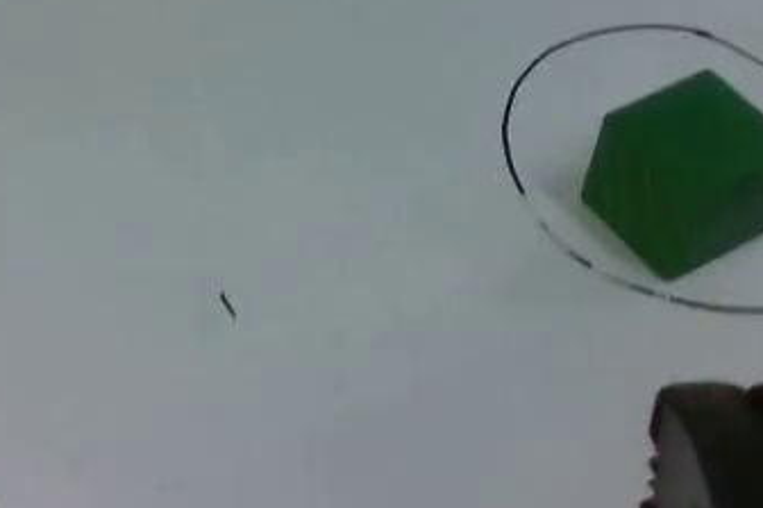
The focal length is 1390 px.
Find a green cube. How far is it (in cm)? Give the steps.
Location: (689, 171)
Edges: (622, 239), (751, 104)
Apparent size = sqrt((751 - 622)^2 + (239 - 104)^2) = 187 px
True size ≈ 6.6 cm
Distance = focal length * true size / apparent size = 1390 * 6.6 / 187 = 49.1 cm
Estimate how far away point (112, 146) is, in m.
0.566
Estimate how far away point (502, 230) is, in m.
0.528
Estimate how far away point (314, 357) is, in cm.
48.8
